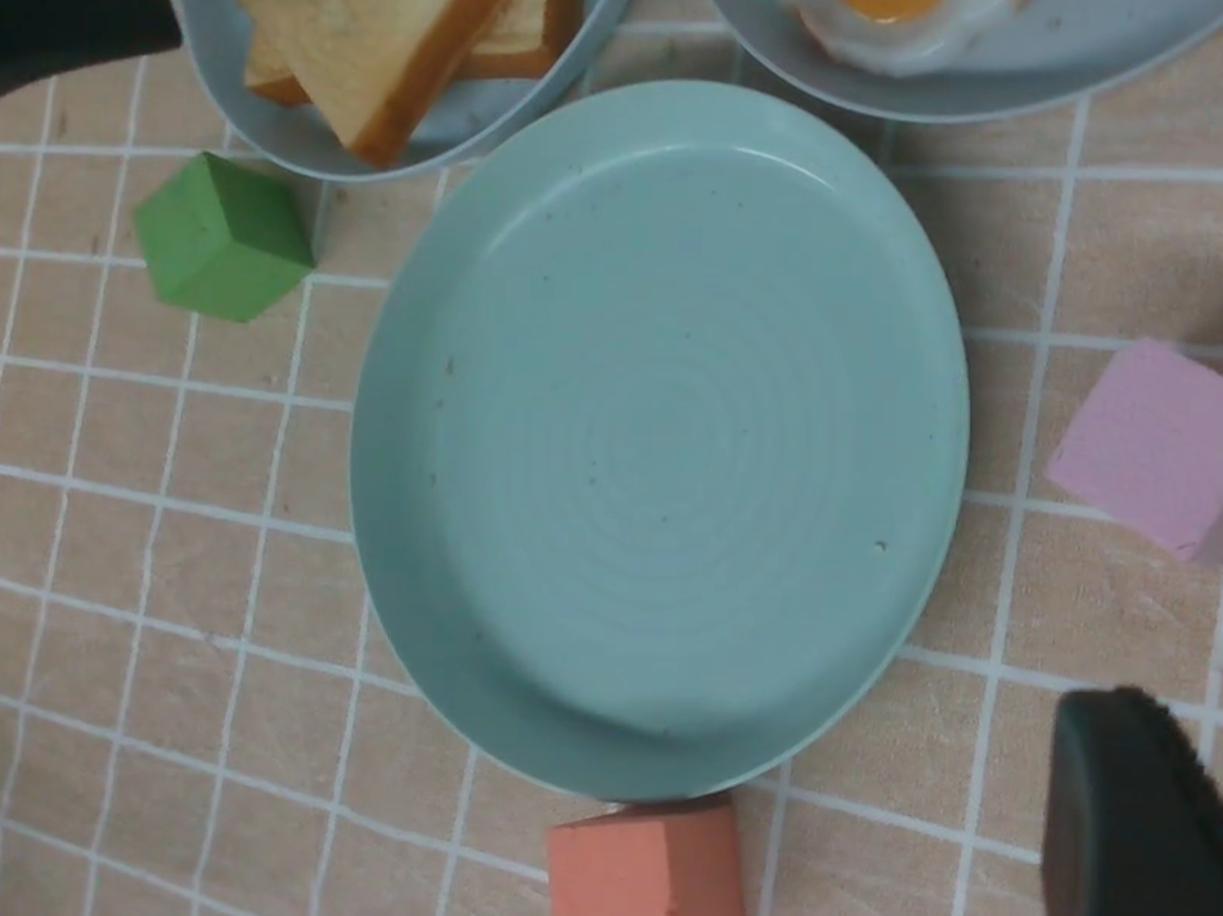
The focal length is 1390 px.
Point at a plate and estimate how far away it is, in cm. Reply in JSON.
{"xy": [659, 437], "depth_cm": 37.4}
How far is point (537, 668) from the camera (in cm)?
38.5
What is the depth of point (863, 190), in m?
0.342
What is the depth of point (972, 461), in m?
0.333
